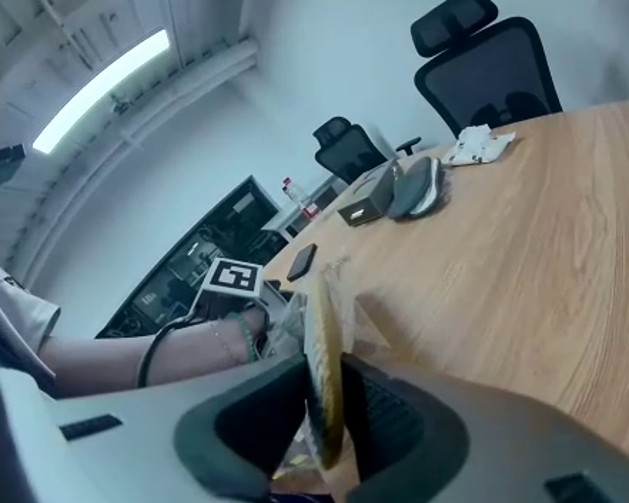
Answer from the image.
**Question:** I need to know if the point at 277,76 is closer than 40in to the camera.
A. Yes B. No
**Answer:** B

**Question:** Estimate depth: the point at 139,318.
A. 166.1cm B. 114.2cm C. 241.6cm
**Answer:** C

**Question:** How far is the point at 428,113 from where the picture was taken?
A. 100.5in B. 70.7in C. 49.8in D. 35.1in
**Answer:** C

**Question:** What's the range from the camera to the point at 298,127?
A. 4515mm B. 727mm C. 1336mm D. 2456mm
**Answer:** D

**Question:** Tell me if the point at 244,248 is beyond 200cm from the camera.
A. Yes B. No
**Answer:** A

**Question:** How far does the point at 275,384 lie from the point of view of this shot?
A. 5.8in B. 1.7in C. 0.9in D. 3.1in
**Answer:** D

